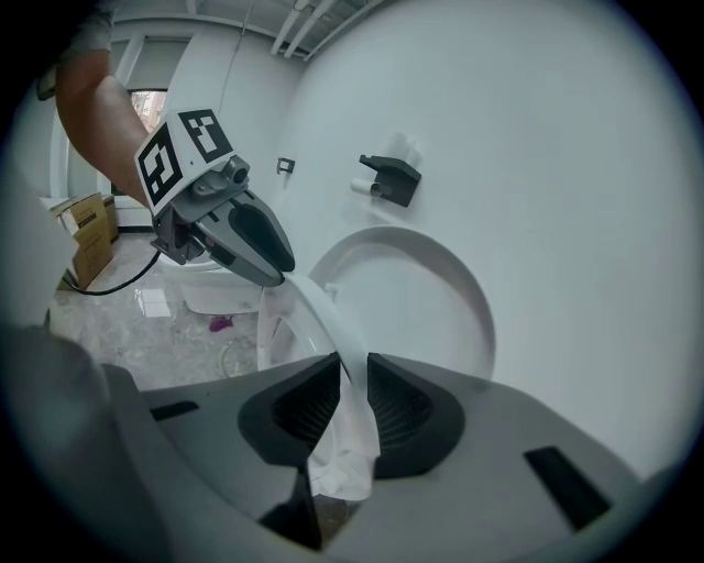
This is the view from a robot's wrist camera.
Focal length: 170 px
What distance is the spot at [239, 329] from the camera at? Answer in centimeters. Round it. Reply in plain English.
I'd estimate 100 cm.
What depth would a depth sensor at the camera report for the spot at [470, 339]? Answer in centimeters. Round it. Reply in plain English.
Roughly 17 cm.
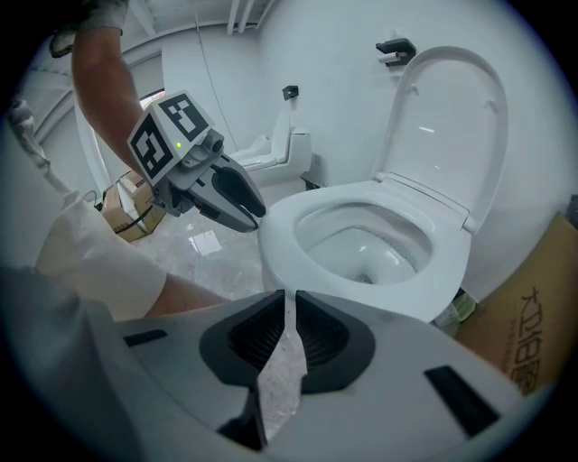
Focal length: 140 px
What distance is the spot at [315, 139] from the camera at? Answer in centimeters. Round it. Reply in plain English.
I'd estimate 118 cm.
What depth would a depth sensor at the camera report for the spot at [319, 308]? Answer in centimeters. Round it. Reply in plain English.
Roughly 8 cm.
